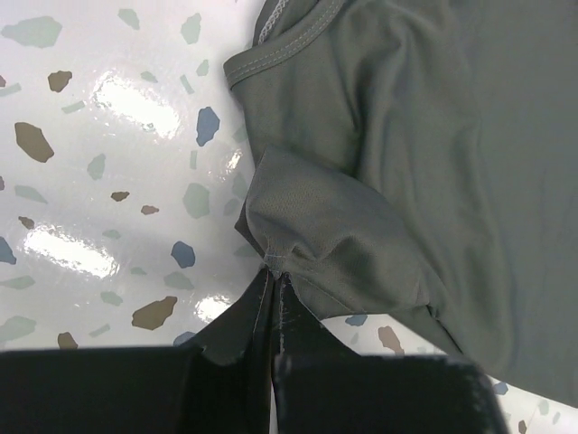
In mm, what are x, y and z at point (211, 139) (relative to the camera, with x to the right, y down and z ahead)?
(-47, -45, 198)

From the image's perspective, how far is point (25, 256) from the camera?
0.176 meters

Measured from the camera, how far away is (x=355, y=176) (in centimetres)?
21.5

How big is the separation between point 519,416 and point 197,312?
0.281 metres

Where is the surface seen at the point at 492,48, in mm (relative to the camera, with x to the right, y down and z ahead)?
(141, -122, 248)

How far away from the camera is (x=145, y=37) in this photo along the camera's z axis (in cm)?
18.3

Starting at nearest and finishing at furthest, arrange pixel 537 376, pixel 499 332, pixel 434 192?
pixel 434 192 → pixel 499 332 → pixel 537 376

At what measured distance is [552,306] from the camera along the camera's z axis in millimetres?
289

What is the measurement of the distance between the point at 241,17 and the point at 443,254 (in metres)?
0.202

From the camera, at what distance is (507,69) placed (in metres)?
0.254

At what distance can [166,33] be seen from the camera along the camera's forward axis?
0.609 ft

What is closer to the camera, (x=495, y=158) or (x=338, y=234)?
(x=338, y=234)

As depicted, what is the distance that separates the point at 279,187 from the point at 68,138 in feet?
0.366

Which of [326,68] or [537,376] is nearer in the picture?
[326,68]

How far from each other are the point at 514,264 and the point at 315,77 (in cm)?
21.0

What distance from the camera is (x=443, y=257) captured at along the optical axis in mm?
251

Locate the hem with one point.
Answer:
[274, 261]

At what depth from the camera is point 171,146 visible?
0.629ft
